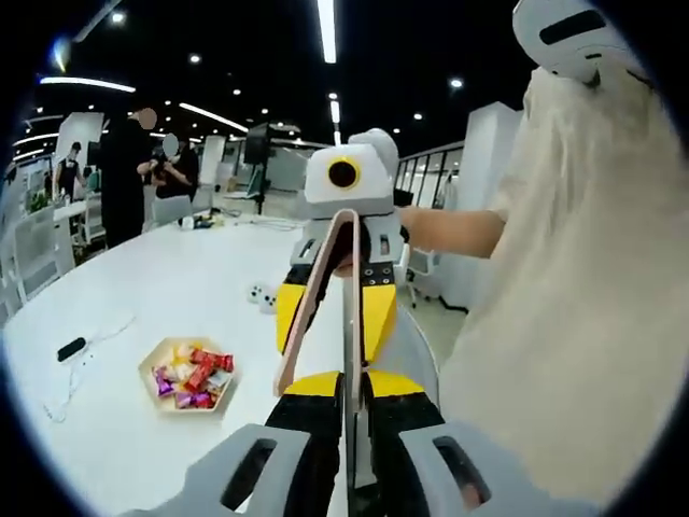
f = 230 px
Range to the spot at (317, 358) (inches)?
About 19.6 in from the camera.

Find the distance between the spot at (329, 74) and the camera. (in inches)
The depth is 103.9 in.

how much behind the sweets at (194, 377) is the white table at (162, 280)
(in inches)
By about 11.2 in.

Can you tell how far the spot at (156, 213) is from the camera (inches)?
It's about 42.0 in away.

